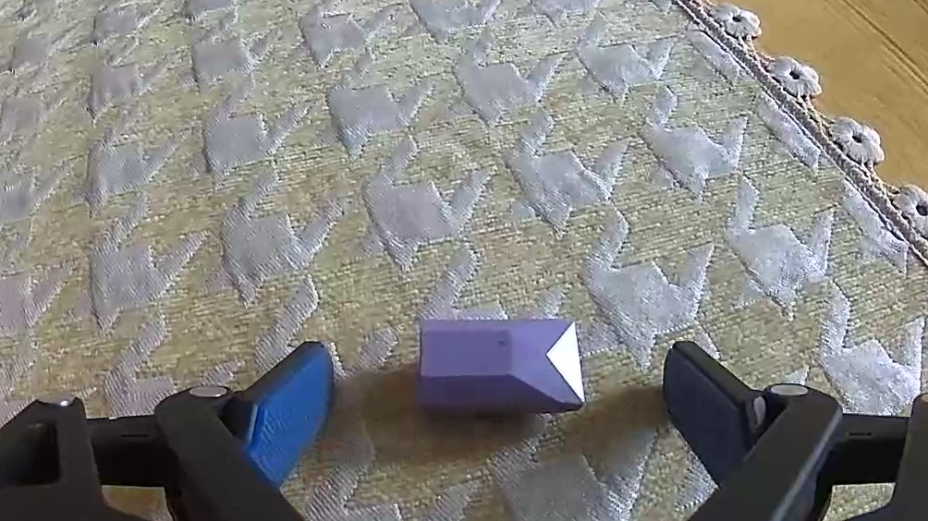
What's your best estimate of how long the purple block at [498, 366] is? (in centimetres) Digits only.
3.7
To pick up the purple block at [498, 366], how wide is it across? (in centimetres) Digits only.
2.2
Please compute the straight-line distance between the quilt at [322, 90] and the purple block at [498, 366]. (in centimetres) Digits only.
12.4
